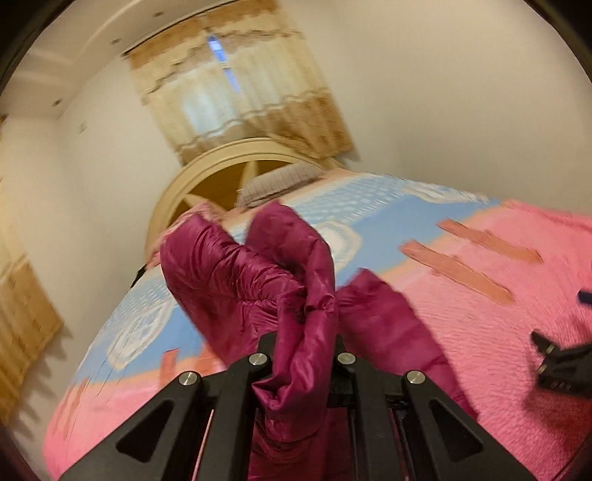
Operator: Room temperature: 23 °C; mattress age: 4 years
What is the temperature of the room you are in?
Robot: The room temperature is 23 °C.
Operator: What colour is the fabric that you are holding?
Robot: Dark magenta or maroon
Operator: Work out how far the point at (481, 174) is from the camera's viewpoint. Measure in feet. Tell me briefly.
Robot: The point at (481, 174) appears at a camera distance of 3.4 ft.
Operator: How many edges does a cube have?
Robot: A cube has twelve edges.
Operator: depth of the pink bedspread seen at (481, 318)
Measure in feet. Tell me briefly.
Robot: From the lens, the pink bedspread seen at (481, 318) is about 0.7 ft away.
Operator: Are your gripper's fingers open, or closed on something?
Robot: They are closed on a piece of fabric.
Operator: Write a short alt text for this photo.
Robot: A gripper holds up a piece of crumpled fabric in a bedroom, with a bed and curtains behind it.
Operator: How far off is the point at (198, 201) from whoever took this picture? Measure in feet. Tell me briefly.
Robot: Relative to the camera, the point at (198, 201) sits at a depth of 5.6 ft.
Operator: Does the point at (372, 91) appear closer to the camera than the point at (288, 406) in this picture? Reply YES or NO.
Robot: NO
